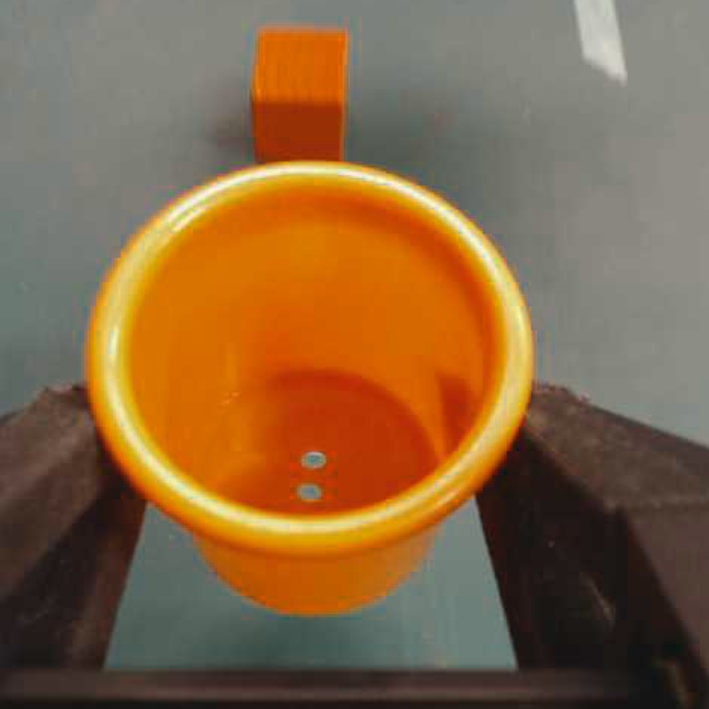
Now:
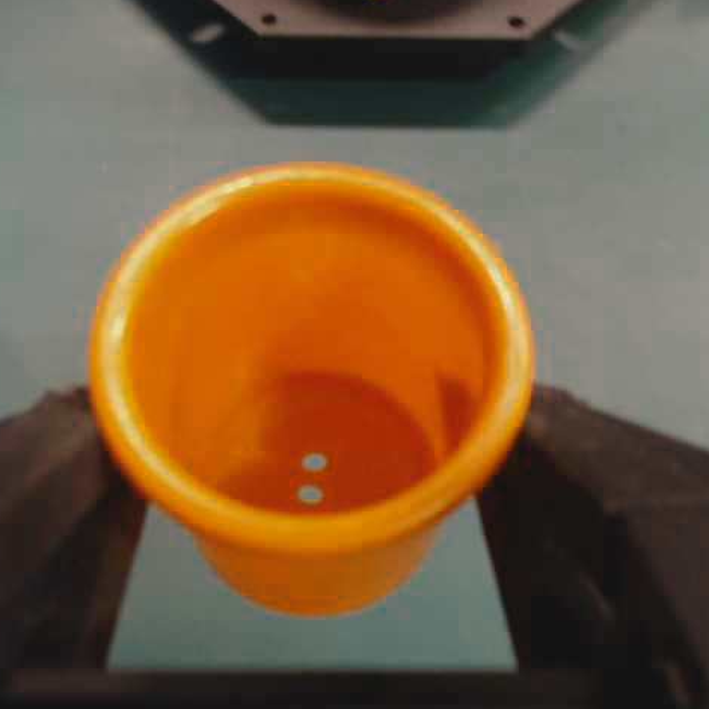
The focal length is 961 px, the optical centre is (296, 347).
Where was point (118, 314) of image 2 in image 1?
moved
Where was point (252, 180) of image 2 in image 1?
moved
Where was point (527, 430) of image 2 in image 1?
on the gripper
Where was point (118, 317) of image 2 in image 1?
moved
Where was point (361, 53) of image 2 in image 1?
out of view
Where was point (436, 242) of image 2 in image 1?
moved
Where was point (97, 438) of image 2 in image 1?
on the gripper
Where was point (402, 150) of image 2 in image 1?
out of view
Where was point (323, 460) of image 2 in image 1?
moved
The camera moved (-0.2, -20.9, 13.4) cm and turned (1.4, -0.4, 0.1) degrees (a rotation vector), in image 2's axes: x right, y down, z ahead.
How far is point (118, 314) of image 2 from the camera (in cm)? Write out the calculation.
Match in image 1: it moved, so can't triangulate
Estimated depth ≈ 11.9 cm
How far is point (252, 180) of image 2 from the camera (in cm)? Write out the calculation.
Match in image 1: it moved, so can't triangulate
Estimated depth ≈ 13.1 cm
